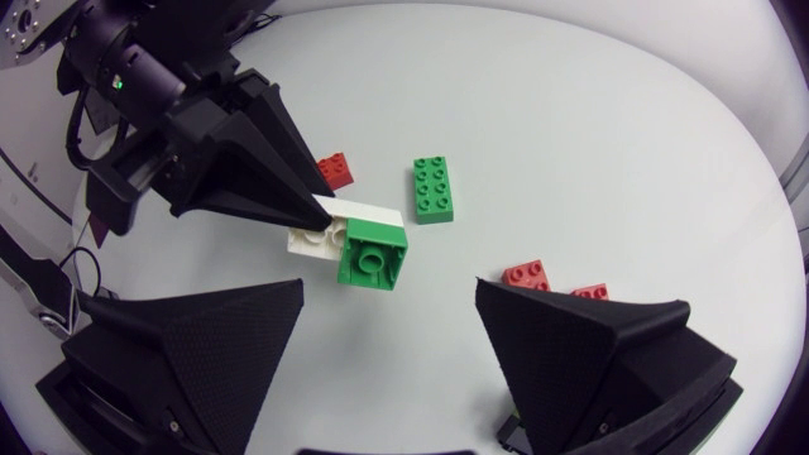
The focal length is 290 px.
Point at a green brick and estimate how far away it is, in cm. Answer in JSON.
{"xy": [431, 177], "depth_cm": 26.5}
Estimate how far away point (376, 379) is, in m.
0.20
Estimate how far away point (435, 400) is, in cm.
18.3
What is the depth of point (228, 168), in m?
0.12
